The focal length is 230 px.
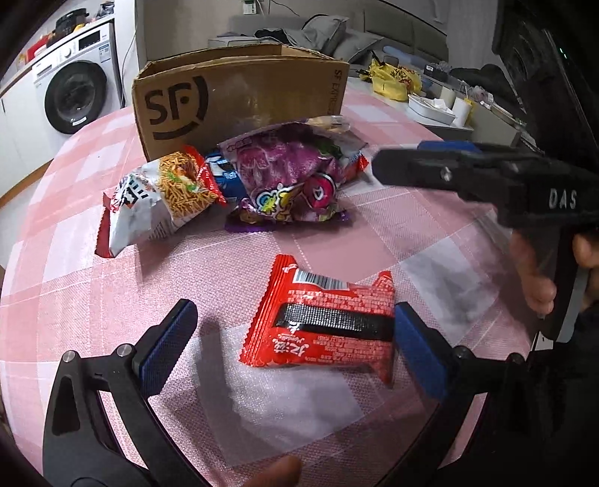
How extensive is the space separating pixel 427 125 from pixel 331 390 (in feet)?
3.784

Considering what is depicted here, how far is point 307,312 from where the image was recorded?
0.111 metres

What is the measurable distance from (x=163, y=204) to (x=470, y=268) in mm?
262

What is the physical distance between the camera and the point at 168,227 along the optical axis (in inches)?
5.98

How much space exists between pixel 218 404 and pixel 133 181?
0.151m

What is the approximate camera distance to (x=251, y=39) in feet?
4.368

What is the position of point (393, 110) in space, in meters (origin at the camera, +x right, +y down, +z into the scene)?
(0.235, -0.289, 0.448)

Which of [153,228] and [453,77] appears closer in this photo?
[153,228]

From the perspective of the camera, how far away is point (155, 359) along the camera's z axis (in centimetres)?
6.5

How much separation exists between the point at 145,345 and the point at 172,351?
0.015m

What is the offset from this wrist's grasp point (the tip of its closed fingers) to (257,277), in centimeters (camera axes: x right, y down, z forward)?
(-2.2, -0.8, 1.3)

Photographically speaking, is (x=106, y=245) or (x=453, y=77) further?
(x=453, y=77)

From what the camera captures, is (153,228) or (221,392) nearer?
(221,392)

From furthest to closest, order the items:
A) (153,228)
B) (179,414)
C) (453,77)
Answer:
(453,77) → (153,228) → (179,414)

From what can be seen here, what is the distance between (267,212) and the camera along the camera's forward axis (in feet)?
0.509

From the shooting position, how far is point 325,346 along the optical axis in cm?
10.2

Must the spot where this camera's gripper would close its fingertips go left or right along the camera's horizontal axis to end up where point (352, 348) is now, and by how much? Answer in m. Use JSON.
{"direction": "right", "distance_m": 0.030}

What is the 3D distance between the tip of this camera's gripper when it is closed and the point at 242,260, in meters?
0.043

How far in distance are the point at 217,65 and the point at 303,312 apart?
20.3cm

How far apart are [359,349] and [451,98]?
68.05 inches

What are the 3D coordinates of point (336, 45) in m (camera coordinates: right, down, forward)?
(0.457, -2.012, 1.816)

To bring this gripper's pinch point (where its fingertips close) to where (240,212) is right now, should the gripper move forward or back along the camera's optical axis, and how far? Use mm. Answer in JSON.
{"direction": "forward", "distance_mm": 44}

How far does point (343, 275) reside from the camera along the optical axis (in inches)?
5.87

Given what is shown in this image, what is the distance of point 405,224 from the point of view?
187mm

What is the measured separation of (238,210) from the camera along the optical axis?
0.178m

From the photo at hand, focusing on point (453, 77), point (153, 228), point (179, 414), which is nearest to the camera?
point (179, 414)

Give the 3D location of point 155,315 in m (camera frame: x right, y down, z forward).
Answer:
(-0.088, 0.052, 0.122)
